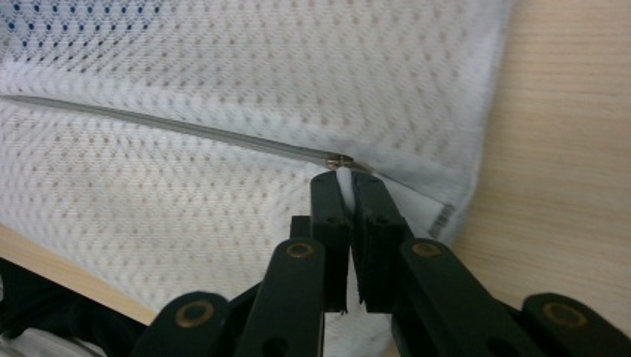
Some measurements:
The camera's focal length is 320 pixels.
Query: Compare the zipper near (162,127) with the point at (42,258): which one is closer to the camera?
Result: The zipper near (162,127)
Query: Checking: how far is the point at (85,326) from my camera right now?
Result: Roughly 11.6 in
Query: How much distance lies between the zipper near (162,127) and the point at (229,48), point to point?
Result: Roughly 2.0 in
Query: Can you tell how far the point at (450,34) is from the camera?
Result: Roughly 4.5 in
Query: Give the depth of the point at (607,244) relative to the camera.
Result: Roughly 4.0 in
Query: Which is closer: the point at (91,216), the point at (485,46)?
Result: The point at (485,46)
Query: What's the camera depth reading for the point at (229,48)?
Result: Roughly 5.8 in
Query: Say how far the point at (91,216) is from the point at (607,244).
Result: Roughly 9.2 in
